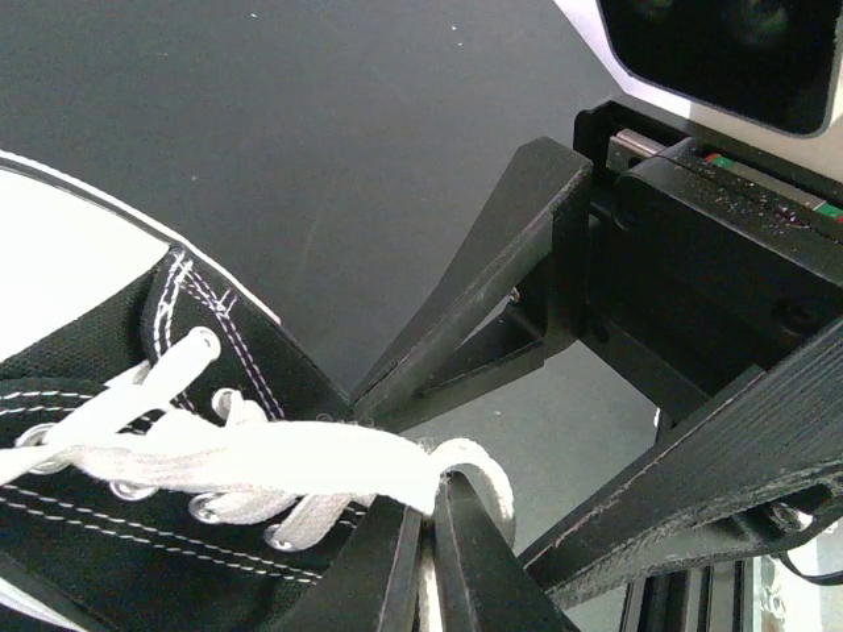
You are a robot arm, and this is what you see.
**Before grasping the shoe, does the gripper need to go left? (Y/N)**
Y

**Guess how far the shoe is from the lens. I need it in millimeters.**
107

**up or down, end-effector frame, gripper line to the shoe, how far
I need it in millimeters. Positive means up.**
-9

